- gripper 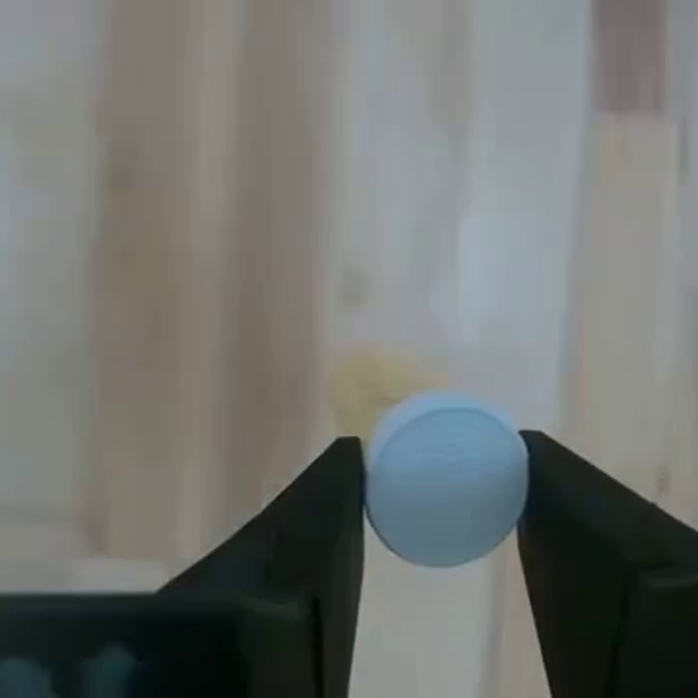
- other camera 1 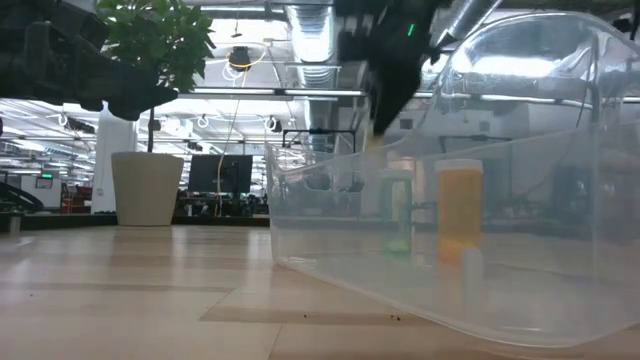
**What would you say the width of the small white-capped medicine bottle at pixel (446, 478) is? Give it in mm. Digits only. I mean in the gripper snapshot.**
23

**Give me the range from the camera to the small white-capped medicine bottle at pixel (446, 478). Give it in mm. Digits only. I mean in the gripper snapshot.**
92

